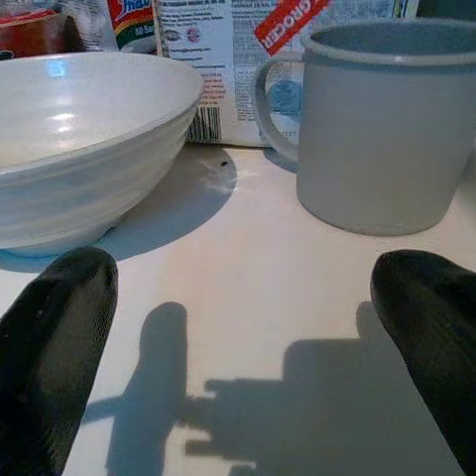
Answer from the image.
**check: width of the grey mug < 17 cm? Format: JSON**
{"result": true}

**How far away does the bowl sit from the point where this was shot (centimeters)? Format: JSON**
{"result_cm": 24.2}

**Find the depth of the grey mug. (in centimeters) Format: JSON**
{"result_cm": 15.3}

